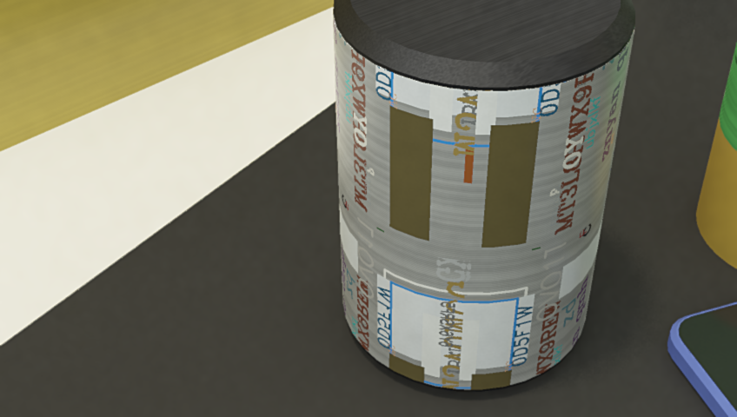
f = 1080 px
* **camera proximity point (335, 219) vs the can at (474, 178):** The can at (474, 178).
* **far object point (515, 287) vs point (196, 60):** Point (196, 60).
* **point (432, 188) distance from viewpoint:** 10.2in.
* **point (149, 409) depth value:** 12.0in.
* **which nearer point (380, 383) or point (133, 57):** Point (380, 383).
